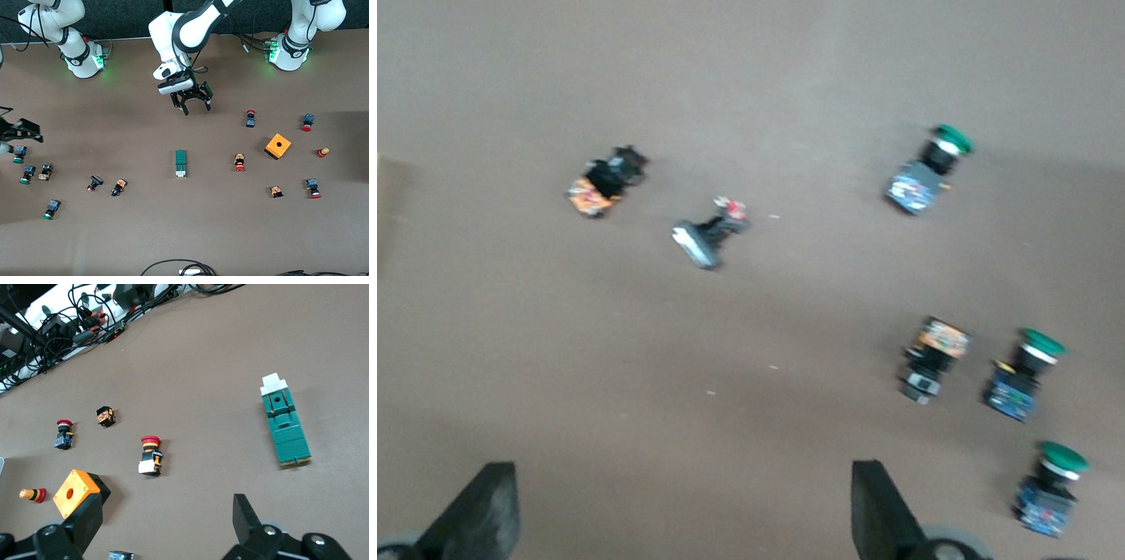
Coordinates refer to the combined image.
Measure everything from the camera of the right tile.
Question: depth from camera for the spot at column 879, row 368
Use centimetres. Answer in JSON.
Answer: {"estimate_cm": 55.5}

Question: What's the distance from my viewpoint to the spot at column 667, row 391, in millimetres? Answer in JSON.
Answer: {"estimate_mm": 572}

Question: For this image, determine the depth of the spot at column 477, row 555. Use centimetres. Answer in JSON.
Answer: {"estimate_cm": 12.6}

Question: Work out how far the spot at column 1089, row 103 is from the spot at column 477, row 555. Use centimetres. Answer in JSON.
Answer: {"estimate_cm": 57.2}

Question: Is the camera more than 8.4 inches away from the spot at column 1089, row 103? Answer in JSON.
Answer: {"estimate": true}

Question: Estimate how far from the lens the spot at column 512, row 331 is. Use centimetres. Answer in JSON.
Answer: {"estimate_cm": 57.3}

